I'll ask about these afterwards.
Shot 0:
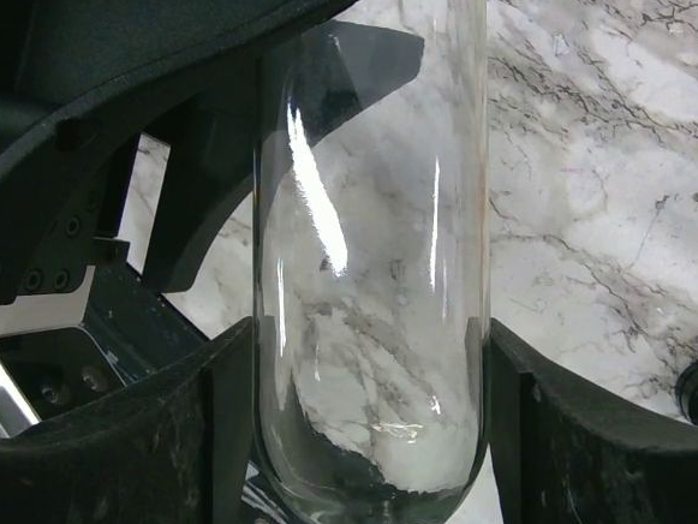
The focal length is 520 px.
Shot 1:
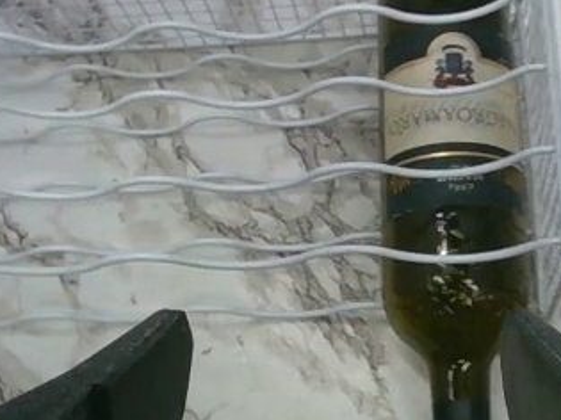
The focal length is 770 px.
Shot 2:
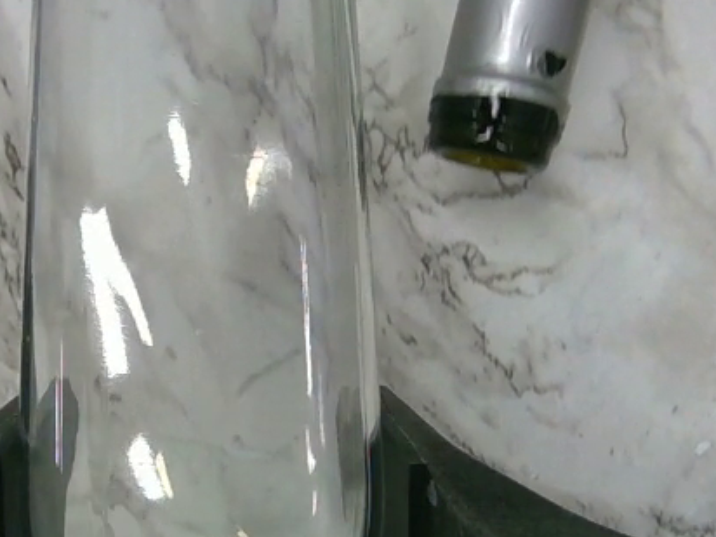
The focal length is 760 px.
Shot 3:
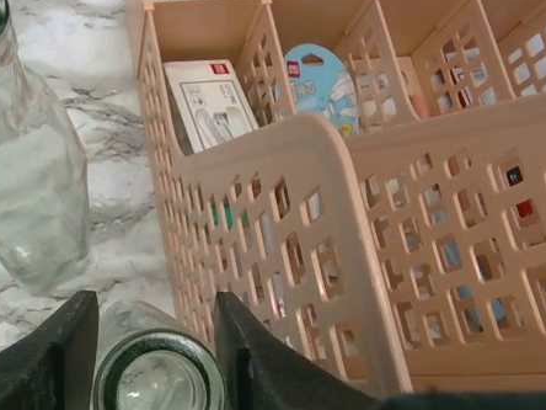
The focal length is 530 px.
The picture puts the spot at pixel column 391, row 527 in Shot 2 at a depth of eleven centimetres.
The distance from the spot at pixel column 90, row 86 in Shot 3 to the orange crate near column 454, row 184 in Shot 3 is twenty-nine centimetres.
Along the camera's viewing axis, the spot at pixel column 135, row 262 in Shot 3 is thirty-seven centimetres out.
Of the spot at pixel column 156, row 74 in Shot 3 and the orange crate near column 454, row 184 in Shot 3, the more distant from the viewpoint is the spot at pixel column 156, row 74 in Shot 3.
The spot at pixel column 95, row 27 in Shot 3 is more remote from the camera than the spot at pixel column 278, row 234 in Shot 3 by twenty-six centimetres.
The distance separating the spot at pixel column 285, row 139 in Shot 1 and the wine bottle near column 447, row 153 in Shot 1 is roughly fourteen centimetres.
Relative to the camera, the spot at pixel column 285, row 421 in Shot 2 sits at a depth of eleven centimetres.
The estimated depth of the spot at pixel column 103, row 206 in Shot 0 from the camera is eighteen centimetres.
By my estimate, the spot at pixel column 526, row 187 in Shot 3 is nineteen centimetres from the camera.
